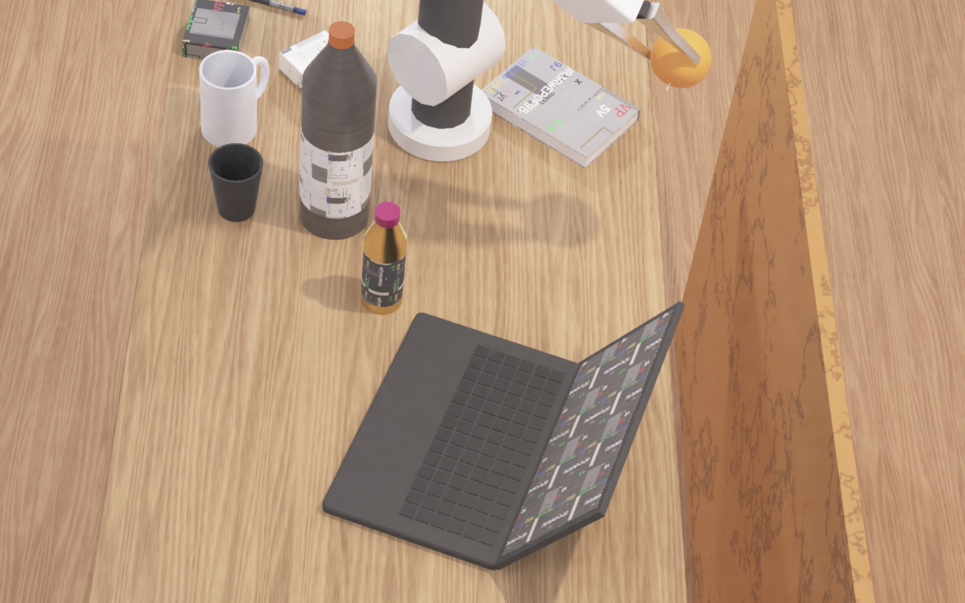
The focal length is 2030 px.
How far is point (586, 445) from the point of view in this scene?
87.94 inches

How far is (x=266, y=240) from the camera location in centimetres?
252.3

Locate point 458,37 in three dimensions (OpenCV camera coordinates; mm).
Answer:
(-29, -326, 2505)

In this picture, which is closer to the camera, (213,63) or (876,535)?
(213,63)

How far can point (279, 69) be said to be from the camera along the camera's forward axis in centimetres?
272.1

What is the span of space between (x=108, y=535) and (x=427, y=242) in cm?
57.1

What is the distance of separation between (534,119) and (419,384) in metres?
0.466

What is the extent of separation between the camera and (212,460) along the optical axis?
2301mm

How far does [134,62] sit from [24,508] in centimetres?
99.9

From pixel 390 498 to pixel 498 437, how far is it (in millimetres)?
153

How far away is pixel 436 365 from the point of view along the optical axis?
2.402 meters

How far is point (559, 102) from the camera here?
8.842 feet

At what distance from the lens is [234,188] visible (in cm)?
248.0

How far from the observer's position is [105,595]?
85.71 inches

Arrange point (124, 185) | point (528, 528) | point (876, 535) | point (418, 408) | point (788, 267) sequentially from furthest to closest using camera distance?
point (124, 185) → point (876, 535) → point (788, 267) → point (418, 408) → point (528, 528)

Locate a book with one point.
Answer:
(560, 107)

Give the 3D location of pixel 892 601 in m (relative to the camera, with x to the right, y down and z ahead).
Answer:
(0.631, 0.463, 3.133)

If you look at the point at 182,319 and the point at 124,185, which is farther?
the point at 124,185
